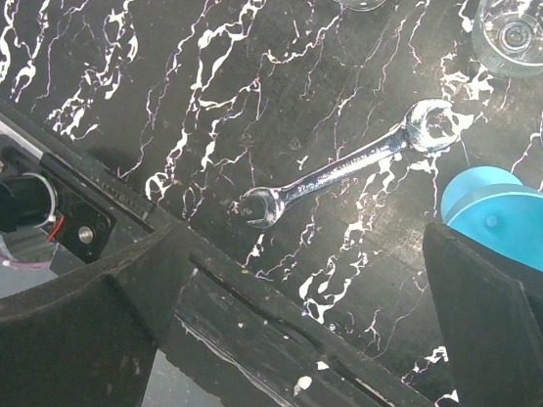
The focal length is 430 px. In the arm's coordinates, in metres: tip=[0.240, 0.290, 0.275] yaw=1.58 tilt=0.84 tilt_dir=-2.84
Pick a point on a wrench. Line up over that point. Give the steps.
Wrench: pixel (409, 137)
Spot straight below the gripper: (390, 175)
Offset right in the image: about 0.017 m
Offset up in the image: about 0.035 m
Image right, in the arm's axes = (cos(yaw), sin(yaw)) = (cos(1.58), sin(1.58)) = (-0.009, 1.000)
Image up, in the arm's axes = (-sin(yaw), cos(yaw)) = (-1.000, -0.009)
Move = offset right * image right + offset up * image up = 0.017 * (-0.009, 1.000) + 0.035 * (-1.000, -0.009) = (-0.035, 0.017) m
New position = tip + move = (0.240, 0.290) + (-0.035, 0.017) = (0.205, 0.307) m
Length of the move = sqrt((-0.035)^2 + 0.017^2) = 0.039 m
Lined up before moving (within 0.02 m)? 0.039 >= 0.02, so no
